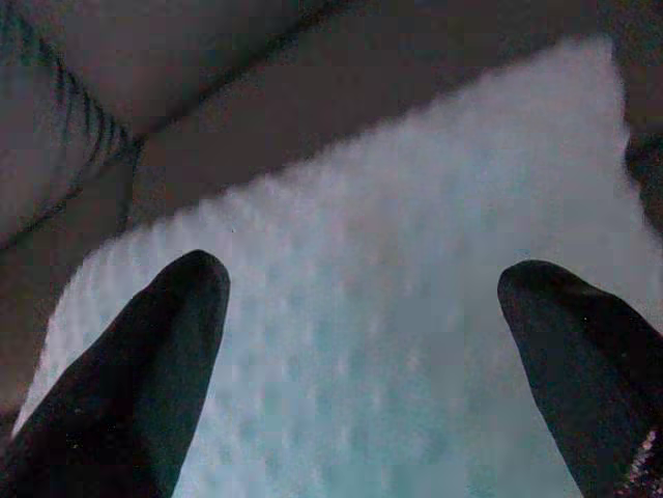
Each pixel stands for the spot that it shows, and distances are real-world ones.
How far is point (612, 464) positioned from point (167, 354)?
0.233ft

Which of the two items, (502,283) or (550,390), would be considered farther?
(502,283)

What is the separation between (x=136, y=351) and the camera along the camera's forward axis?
2.46 inches

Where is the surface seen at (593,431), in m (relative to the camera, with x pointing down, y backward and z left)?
(0.031, -0.070, -0.044)

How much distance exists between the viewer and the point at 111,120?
1.650 feet

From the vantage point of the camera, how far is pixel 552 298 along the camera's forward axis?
7.9 cm

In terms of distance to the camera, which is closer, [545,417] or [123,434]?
[123,434]

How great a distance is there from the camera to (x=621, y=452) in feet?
0.204

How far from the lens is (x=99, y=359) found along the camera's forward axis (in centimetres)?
6.2

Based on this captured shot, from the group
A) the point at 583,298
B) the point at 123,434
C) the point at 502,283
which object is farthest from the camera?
the point at 502,283

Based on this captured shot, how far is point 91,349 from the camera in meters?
0.065

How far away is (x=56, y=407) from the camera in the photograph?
0.186ft

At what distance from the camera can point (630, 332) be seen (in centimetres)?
6.8

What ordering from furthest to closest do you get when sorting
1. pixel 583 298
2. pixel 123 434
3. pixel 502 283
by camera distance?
pixel 502 283, pixel 583 298, pixel 123 434

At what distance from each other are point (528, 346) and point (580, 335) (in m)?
0.024

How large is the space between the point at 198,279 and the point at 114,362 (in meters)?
0.026

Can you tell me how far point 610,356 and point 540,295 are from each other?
0.021m

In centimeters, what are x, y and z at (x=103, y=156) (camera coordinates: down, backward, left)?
(-11.3, -53.5, 29.3)

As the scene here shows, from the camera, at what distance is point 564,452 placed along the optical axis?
8.0cm

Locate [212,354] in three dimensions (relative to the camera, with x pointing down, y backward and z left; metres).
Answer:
(0.024, -0.093, 0.027)

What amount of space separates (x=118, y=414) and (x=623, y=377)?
0.071m

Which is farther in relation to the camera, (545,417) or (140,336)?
(545,417)
